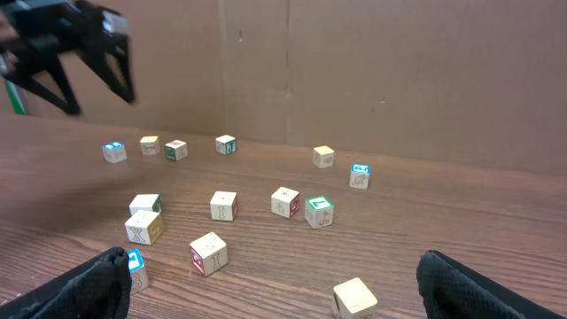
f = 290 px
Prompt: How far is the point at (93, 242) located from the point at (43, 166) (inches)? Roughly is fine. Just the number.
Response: 12

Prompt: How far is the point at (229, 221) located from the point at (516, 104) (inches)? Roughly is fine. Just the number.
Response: 21

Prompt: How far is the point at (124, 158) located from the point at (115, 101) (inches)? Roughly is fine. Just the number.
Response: 10

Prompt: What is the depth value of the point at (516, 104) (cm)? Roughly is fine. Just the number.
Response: 50

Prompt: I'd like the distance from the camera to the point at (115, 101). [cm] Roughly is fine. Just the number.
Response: 74

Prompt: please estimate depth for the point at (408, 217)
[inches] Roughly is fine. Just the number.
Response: 16

